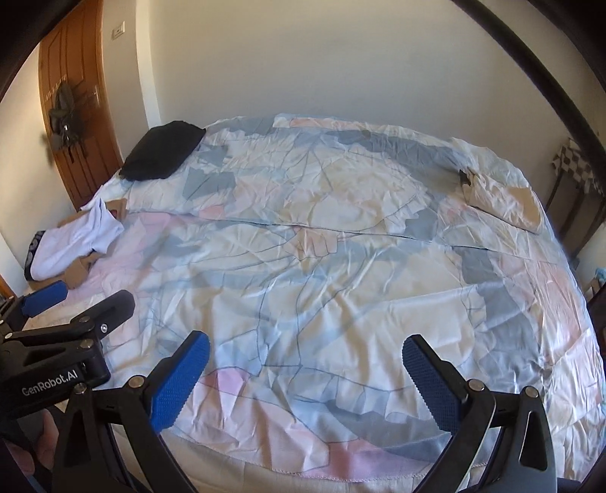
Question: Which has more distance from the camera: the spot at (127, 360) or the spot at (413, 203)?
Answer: the spot at (413, 203)

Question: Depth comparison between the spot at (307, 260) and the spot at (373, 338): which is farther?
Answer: the spot at (307, 260)

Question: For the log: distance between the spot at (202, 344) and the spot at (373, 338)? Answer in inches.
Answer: 8.5 inches

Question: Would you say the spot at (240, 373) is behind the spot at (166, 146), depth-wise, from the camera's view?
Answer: nope

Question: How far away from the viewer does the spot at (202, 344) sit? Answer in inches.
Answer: 4.2 inches

